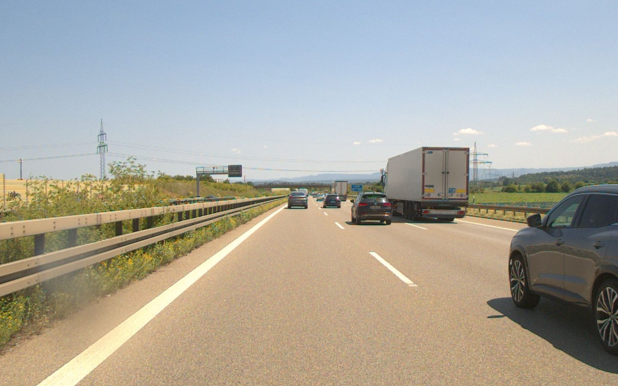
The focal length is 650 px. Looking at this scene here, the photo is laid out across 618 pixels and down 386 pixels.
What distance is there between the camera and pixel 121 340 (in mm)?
6870

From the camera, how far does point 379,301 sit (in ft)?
30.5

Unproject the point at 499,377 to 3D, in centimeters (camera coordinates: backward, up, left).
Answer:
(-557, -151, -164)

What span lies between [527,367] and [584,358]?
2.34 ft

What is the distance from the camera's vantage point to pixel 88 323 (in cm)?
780

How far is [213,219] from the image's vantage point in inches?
934

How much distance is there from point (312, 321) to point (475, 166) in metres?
28.2

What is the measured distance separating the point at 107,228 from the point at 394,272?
5454mm

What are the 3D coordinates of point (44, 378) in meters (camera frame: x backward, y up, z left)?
(-5.45, -1.48, 2.22)

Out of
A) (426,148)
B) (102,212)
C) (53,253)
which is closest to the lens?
(53,253)

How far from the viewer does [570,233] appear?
25.7 feet

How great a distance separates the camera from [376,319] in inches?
319

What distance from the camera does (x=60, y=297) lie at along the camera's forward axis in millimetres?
8458

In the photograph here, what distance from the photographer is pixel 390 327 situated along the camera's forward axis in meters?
7.58

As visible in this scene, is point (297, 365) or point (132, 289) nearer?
point (297, 365)

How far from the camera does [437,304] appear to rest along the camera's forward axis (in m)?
9.07

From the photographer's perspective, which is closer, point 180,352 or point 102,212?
point 180,352

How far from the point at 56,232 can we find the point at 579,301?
6.74m

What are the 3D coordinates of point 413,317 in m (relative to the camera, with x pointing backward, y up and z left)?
(-8.18, -1.49, -1.31)

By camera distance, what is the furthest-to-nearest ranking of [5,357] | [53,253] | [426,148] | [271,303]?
[426,148] > [53,253] > [271,303] > [5,357]

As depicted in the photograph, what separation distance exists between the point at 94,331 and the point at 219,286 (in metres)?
3.69

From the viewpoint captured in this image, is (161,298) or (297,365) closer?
(297,365)

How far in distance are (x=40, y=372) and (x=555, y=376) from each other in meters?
4.42
